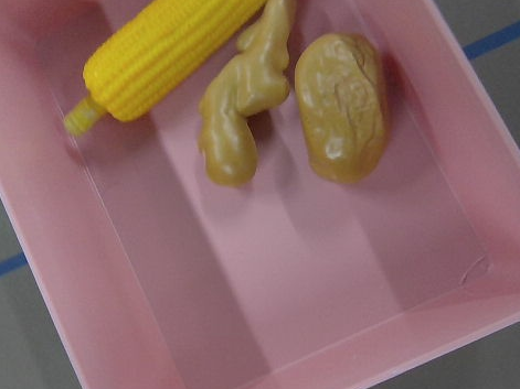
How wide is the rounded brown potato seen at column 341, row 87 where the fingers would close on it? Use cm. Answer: Roughly 5.0 centimetres.
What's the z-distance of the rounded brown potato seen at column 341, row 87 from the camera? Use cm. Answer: Close to 29.8 centimetres.
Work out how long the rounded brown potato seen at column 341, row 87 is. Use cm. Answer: Looks like 8.7 centimetres.
